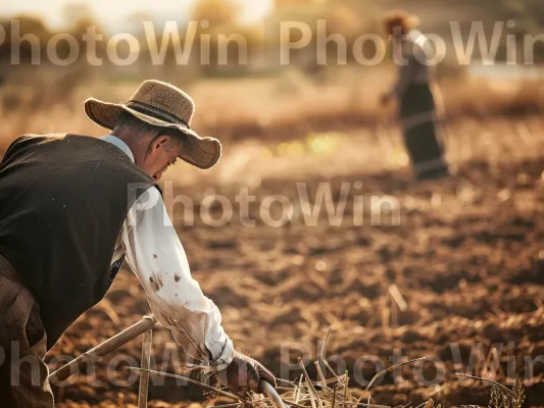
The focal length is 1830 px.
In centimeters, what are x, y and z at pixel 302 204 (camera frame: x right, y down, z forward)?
(32, 1, 1931)

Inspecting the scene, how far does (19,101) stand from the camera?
2806cm

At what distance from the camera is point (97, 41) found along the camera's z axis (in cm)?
4126

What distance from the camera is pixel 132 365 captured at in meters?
9.91

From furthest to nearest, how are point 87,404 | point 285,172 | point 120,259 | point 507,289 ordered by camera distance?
point 285,172 → point 507,289 → point 87,404 → point 120,259

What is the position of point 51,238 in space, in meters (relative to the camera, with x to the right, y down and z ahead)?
(-0.68, 0.11, 5.67)

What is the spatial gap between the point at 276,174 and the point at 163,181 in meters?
2.25

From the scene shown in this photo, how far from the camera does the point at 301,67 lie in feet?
137

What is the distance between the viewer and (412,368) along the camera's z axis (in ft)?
30.3

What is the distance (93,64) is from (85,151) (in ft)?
95.1

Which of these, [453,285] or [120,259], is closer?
[120,259]

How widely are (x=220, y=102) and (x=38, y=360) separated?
25.7 m

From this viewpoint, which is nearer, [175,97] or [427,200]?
[175,97]

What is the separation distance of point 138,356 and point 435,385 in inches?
84.9

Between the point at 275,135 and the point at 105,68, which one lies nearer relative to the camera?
the point at 275,135

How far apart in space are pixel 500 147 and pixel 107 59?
17437mm

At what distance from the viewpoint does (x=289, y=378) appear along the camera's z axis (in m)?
9.86

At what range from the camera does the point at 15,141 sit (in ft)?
21.0

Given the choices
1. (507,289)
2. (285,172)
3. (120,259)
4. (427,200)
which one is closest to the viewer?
(120,259)

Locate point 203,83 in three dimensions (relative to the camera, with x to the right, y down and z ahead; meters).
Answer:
(-1.46, -2.58, 39.06)

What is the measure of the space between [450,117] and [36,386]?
947 inches

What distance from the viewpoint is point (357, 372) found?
9.60m

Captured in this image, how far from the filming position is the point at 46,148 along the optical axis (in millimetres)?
6157
